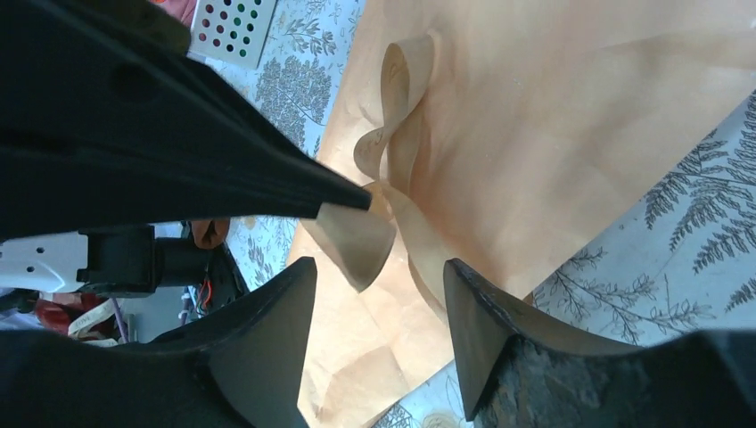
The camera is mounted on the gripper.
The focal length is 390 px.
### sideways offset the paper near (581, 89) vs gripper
About 8 cm right.

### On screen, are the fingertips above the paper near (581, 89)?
No.

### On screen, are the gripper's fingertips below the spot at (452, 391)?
No.

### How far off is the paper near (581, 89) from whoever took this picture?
Maybe 15 cm.

